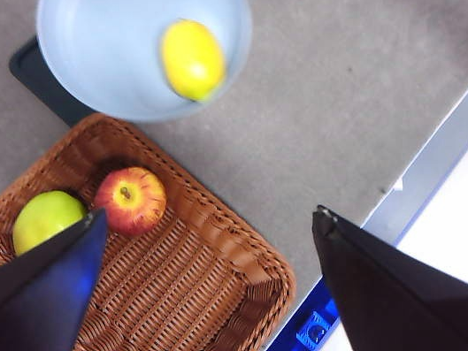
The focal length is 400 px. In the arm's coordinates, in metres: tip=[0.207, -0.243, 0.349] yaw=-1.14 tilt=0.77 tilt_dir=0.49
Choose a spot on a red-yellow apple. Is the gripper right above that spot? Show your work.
Red-yellow apple: at (130, 194)
Where the gripper would land: (231, 287)
Error right in the image ≈ -0.099 m
Error up in the image ≈ 0.084 m
Image right, in the arm's axes = (cos(yaw), sin(yaw)) = (cos(-1.14), sin(-1.14)) = (0.418, -0.909)
Image up, in the arm's axes = (-sin(yaw), cos(yaw)) = (0.909, 0.418)
Move = error right × image right + error up × image up = -0.099 × (0.418, -0.909) + 0.084 × (0.909, 0.418) = (0.035, 0.125) m
New position = tip + move = (0.207, -0.243) + (0.035, 0.125) = (0.242, -0.118) m
Distance to move = √(0.035² + 0.125²) = 0.130 m
Lined up (within 0.02 m)? 0.130 ≥ 0.02, so no
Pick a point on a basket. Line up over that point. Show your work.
Basket: at (197, 284)
Where the gripper would land: (231, 287)
Error right in the image ≈ -0.037 m
Error up in the image ≈ 0.003 m
Image right, in the arm's axes = (cos(yaw), sin(yaw)) = (cos(-1.14), sin(-1.14)) = (0.418, -0.909)
Image up, in the arm's axes = (-sin(yaw), cos(yaw)) = (0.909, 0.418)
Move = error right × image right + error up × image up = -0.037 × (0.418, -0.909) + 0.003 × (0.909, 0.418) = (-0.013, 0.035) m
New position = tip + move = (0.207, -0.243) + (-0.013, 0.035) = (0.194, -0.208) m
Distance to move = √((-0.013)² + 0.035²) = 0.037 m
Lined up already (within 0.02 m)? 0.037 ≥ 0.02, so no
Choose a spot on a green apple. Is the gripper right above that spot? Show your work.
Green apple: at (51, 211)
Where the gripper would land: (231, 287)
Error right in the image ≈ -0.178 m
Error up in the image ≈ 0.068 m
Image right, in the arm's axes = (cos(yaw), sin(yaw)) = (cos(-1.14), sin(-1.14)) = (0.418, -0.909)
Image up, in the arm's axes = (-sin(yaw), cos(yaw)) = (0.909, 0.418)
Move = error right × image right + error up × image up = -0.178 × (0.418, -0.909) + 0.068 × (0.909, 0.418) = (-0.013, 0.190) m
New position = tip + move = (0.207, -0.243) + (-0.013, 0.190) = (0.194, -0.053) m
Distance to move = √((-0.013)² + 0.190²) = 0.190 m
Lined up (within 0.02 m)? 0.190 ≥ 0.02, so no
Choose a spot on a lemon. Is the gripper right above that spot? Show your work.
Lemon: at (191, 52)
Where the gripper would land: (231, 287)
Error right in the image ≈ -0.025 m
Error up in the image ≈ 0.171 m
Image right, in the arm's axes = (cos(yaw), sin(yaw)) = (cos(-1.14), sin(-1.14)) = (0.418, -0.909)
Image up, in the arm's axes = (-sin(yaw), cos(yaw)) = (0.909, 0.418)
Move = error right × image right + error up × image up = -0.025 × (0.418, -0.909) + 0.171 × (0.909, 0.418) = (0.145, 0.094) m
New position = tip + move = (0.207, -0.243) + (0.145, 0.094) = (0.352, -0.149) m
Distance to move = √(0.145² + 0.094²) = 0.173 m
Lined up (within 0.02 m)? 0.173 ≥ 0.02, so no
